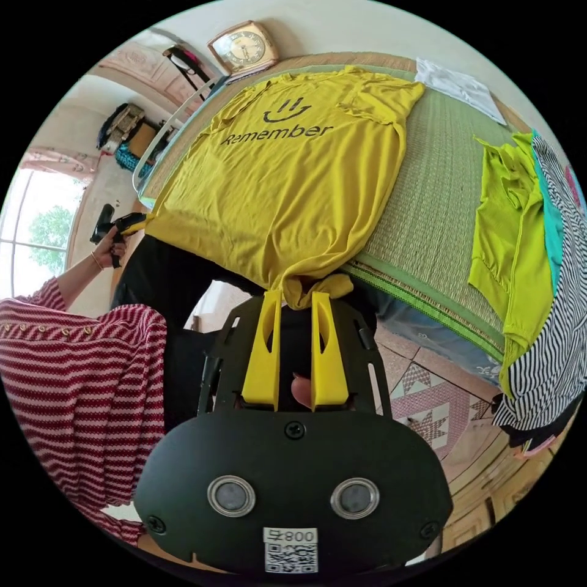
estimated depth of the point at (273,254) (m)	0.232
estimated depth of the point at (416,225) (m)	0.171
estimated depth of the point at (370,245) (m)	0.186
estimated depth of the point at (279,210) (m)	0.221
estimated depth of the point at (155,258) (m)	0.319
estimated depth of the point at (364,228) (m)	0.180
